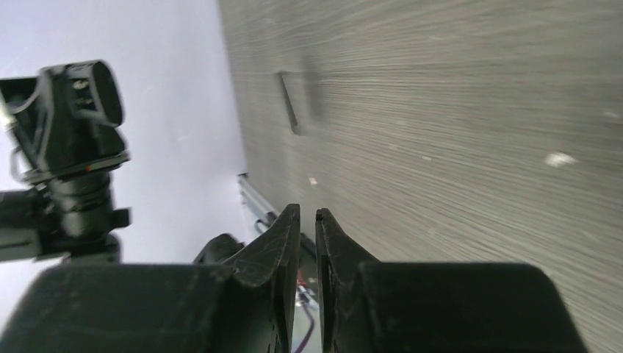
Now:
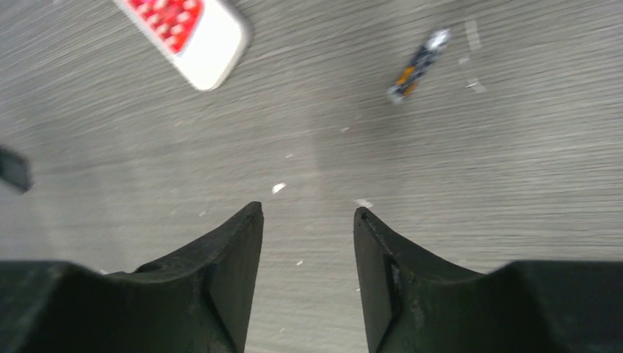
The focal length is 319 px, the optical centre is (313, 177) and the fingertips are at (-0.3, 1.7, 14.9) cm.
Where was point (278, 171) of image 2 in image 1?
[553, 134]
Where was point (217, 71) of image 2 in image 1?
out of view
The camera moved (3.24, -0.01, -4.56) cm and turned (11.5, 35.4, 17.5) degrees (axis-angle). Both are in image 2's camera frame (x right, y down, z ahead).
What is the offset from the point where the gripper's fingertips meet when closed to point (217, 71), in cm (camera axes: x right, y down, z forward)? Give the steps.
Same point in image 1: out of view, so can't triangulate
Depth by eye ≈ 20.9 cm
Right of the camera = (x - centre x) · depth / focal length = (217 - 313) · 20.9 / 319 = -6.3 cm
Down from the camera = (y - centre y) · depth / focal length = (71 - 177) · 20.9 / 319 = -6.9 cm
Offset = (right, down, depth) - fingertips = (-6.3, -6.9, 20.9) - (-0.3, 1.7, 14.9) = (-6.0, -8.6, 6.0) cm
Between the fingers? no
